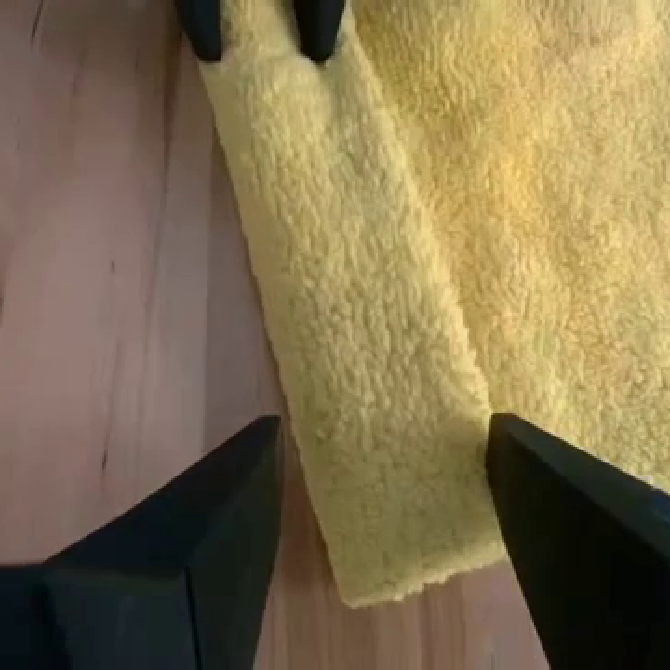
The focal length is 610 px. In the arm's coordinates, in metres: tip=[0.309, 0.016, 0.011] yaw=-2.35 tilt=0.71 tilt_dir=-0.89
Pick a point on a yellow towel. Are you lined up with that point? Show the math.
Yellow towel: pixel (579, 207)
Spot straight below the gripper: (376, 448)
Offset right in the image ≈ 0.055 m
Offset up in the image ≈ 0.063 m
Image right, in the arm's axes = (cos(yaw), sin(yaw)) = (cos(-2.35), sin(-2.35)) = (-0.703, -0.711)
Image up, in the arm's axes = (-sin(yaw), cos(yaw)) = (0.711, -0.703)
Move = offset right * image right + offset up * image up = 0.055 * (-0.703, -0.711) + 0.063 * (0.711, -0.703) = (0.006, -0.083) m
Target = tip + move = (0.309, 0.016) + (0.006, -0.083) = (0.315, -0.067) m
Distance to move = sqrt(0.006^2 + (-0.083)^2) = 0.083 m
Lined up (within 0.02 m)? 0.083 >= 0.02, so no
